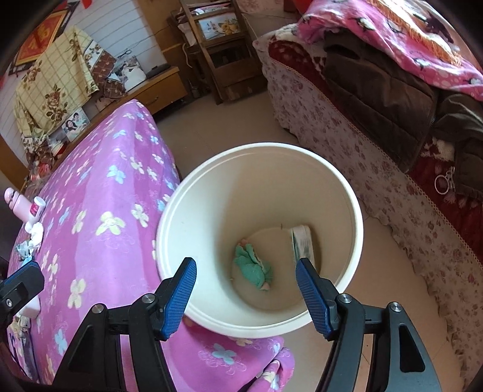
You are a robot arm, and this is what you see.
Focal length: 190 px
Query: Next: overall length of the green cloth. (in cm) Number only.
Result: 11.5
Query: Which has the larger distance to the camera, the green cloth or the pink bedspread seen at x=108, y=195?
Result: green cloth
